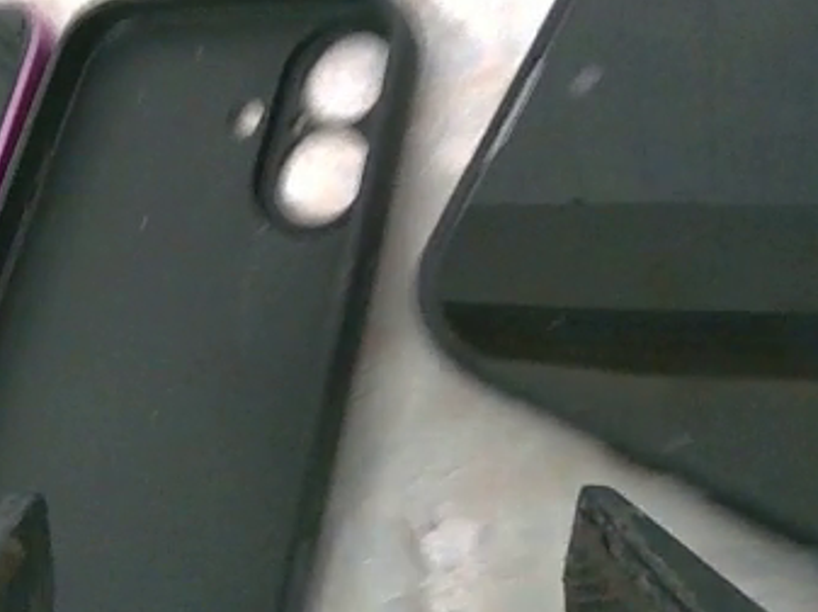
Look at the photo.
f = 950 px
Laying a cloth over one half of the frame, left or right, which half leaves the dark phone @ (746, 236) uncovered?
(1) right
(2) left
(2)
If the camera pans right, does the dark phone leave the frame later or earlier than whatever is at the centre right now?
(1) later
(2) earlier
(1)
